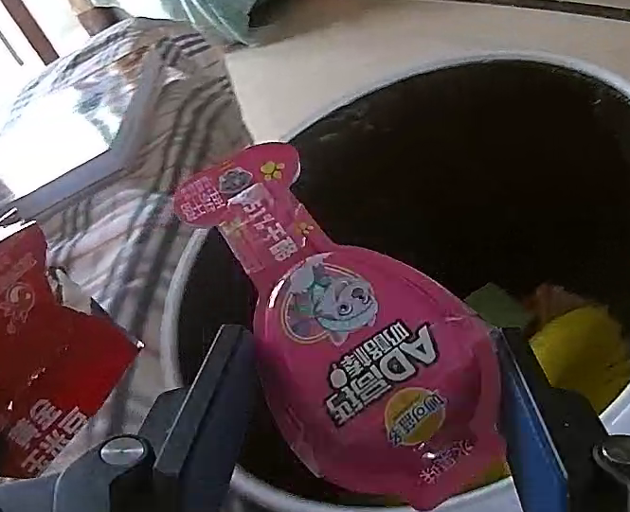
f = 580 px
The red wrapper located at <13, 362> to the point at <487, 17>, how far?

That's roughly 138.7 centimetres.

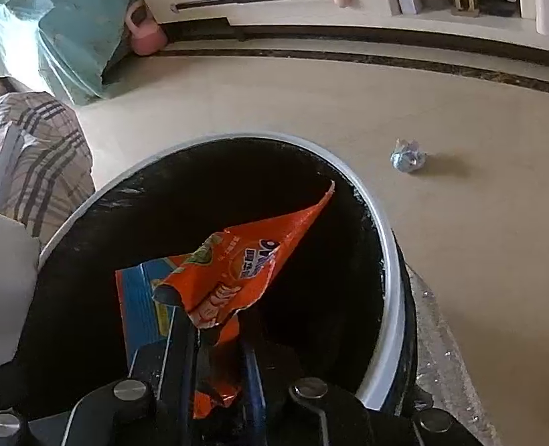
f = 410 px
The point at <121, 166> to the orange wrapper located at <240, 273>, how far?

That's roughly 122.7 centimetres.

